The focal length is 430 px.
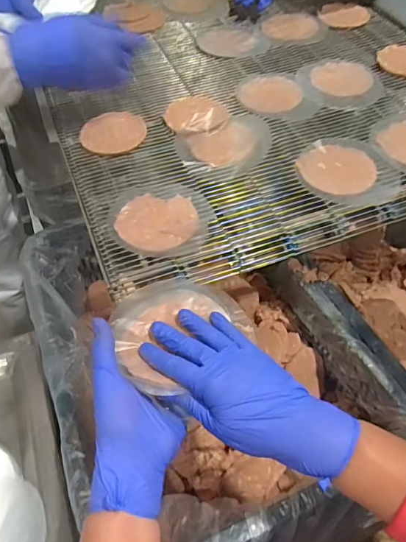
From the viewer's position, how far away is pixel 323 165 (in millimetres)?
540

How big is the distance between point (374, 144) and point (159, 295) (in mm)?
345

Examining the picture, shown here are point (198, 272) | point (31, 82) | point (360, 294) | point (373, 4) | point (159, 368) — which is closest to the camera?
point (159, 368)

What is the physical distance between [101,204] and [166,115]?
0.579 feet

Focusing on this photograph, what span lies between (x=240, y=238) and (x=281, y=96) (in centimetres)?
25.8

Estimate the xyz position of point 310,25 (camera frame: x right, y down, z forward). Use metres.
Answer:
(0.177, -0.406, 0.738)

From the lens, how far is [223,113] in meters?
0.584

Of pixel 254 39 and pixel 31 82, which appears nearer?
pixel 31 82

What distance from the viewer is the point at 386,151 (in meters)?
0.561

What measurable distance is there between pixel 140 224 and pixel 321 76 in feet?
1.224

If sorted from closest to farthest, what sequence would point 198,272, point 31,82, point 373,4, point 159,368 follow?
point 159,368
point 198,272
point 31,82
point 373,4

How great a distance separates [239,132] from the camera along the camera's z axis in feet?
1.874

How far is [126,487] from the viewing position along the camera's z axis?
31.2 centimetres

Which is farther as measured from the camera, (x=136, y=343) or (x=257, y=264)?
(x=257, y=264)

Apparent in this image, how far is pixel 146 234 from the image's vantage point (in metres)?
0.474

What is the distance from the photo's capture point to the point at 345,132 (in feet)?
1.933

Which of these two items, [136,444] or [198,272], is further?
[198,272]

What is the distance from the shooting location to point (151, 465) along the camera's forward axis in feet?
1.077

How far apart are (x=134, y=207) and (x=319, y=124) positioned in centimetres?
28.7

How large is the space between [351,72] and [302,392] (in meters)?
0.514

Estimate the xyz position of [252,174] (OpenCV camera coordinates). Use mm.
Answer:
(61, -118, 542)

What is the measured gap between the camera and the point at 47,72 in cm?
50.9

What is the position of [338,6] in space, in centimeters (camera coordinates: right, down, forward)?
(23.3, -45.7, 77.3)
